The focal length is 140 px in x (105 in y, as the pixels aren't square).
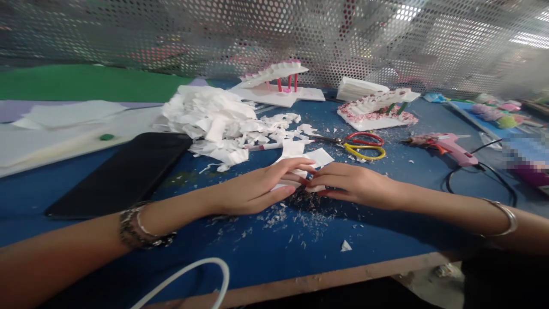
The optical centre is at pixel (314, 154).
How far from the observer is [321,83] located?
44.9 centimetres

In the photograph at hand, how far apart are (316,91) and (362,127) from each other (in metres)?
0.227

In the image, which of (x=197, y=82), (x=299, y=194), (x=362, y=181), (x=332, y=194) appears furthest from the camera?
(x=197, y=82)

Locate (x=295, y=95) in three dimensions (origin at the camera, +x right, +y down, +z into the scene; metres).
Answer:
(-0.054, -0.218, 0.378)

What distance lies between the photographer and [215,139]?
224 mm

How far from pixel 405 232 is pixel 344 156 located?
6.79 inches

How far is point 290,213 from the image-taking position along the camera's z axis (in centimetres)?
18.4

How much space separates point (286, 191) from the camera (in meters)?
0.148

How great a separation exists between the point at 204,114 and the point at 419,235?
1.355ft

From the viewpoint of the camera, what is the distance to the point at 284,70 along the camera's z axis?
13.10 inches

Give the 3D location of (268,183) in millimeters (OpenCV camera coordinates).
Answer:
(-51, 44, 150)

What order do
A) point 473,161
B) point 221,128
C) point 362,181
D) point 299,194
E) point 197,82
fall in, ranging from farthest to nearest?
point 197,82 → point 473,161 → point 221,128 → point 299,194 → point 362,181

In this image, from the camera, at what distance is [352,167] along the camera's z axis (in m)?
0.167

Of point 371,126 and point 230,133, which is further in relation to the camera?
point 371,126

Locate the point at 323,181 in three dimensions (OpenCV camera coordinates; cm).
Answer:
(1.1, 4.5, 16.7)

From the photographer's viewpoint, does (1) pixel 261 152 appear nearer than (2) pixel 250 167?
No

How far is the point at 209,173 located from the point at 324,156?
186mm

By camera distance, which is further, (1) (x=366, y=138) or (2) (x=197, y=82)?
(2) (x=197, y=82)

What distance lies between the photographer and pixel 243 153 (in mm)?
222

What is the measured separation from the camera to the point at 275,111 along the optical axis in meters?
0.341

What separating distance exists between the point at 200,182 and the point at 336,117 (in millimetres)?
338

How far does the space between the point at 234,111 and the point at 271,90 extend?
0.182m

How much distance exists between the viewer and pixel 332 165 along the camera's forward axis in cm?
18.5
